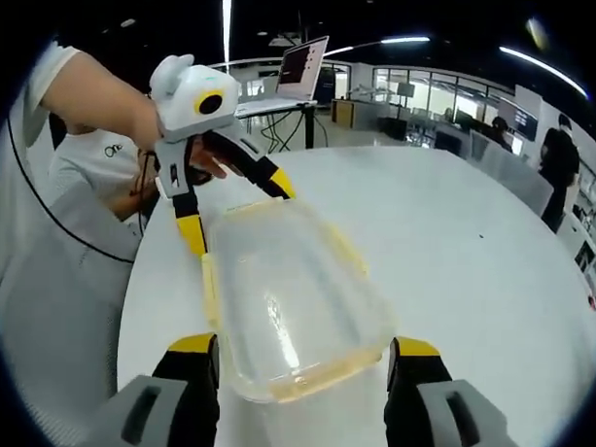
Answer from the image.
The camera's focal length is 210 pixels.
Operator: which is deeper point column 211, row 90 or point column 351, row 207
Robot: point column 351, row 207
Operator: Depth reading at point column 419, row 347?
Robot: 8 cm
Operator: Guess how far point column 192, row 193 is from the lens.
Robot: 17 cm
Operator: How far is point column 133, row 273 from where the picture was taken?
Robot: 23 cm
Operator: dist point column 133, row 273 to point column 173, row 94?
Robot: 25 cm
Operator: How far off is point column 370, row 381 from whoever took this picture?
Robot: 13 cm
